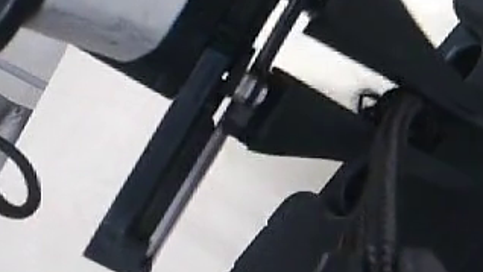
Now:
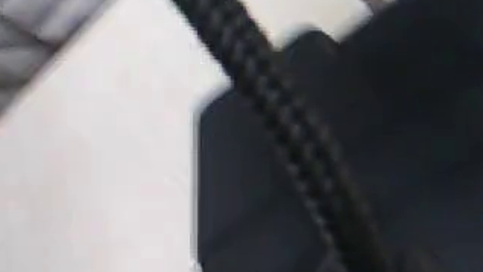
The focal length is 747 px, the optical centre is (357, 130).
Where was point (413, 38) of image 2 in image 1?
[425, 188]
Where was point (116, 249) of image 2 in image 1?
out of view
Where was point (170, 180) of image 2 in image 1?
out of view
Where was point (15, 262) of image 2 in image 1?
out of view
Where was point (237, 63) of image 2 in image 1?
moved
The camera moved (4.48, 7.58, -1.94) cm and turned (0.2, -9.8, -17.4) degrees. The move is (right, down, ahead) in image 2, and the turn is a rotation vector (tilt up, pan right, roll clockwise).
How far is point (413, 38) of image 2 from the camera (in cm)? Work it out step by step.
Same point in image 1: (425, 188)
Lens distortion: small
Corrected for the turn = (425, 188) rotated by (-0.2, 9.8, 17.4) degrees = (533, 230)
Disparity in y = 230 − 38 = 192 px
Pixels from centre = 230 − 130 = 100 px
Depth = (focal length × move down − pixels from centre × move ahead) / disparity = (747 × 7.58 − 100 × (-1.94)) / 192 = (5662.26 − (-194)) / 192 = 5856.26 / 192 = 30.5 cm
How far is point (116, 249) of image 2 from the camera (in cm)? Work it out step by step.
Same point in image 1: out of view, so can't triangulate
Depth by eye ≈ 45.9 cm
